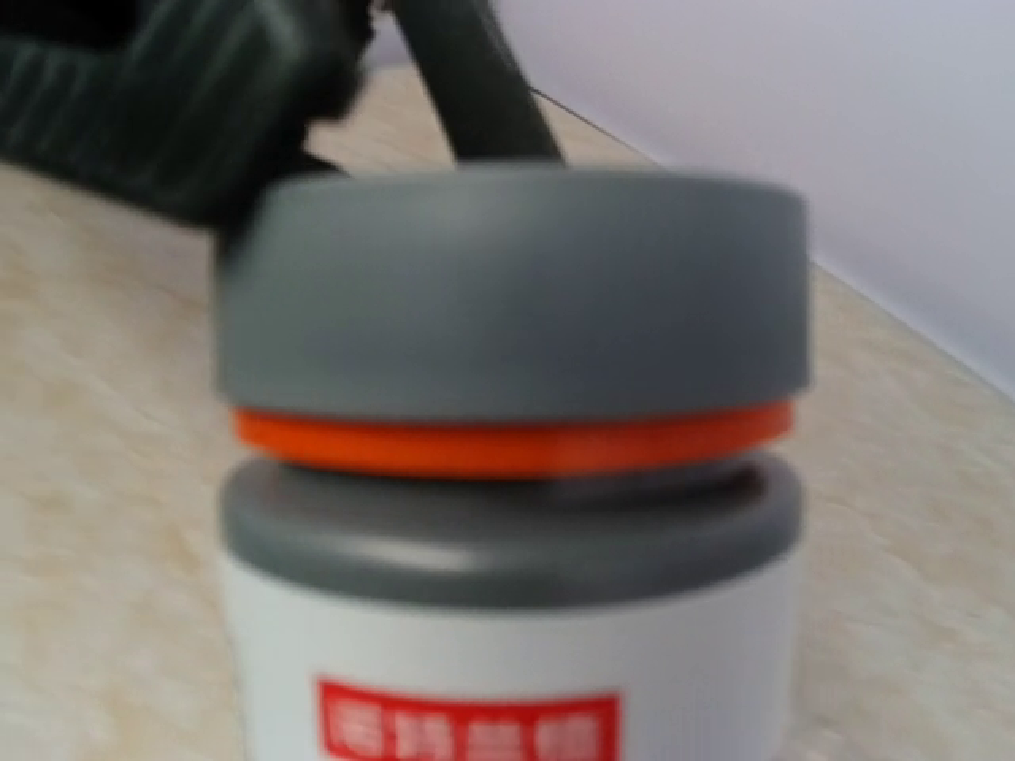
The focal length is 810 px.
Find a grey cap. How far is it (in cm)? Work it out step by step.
Pixel: (481, 294)
Opposite edges: (510, 167), (513, 420)
Size in pixels = sqrt((513 - 510)^2 + (420 - 167)^2) = 253 px
Physical size: about 1.6 cm
Depth = focal length * physical size / size in pixels = 810 * 1.6 / 253 = 5.1 cm
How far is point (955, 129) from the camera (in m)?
0.535
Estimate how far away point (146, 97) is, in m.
0.047
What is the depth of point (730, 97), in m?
0.676
